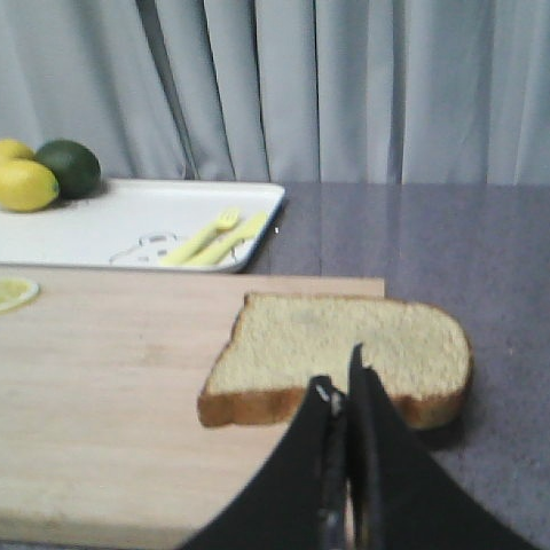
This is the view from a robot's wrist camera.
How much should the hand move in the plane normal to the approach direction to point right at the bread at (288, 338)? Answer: 1.2in to the left, 3.5in down
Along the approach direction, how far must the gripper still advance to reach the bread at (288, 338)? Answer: 7.8in
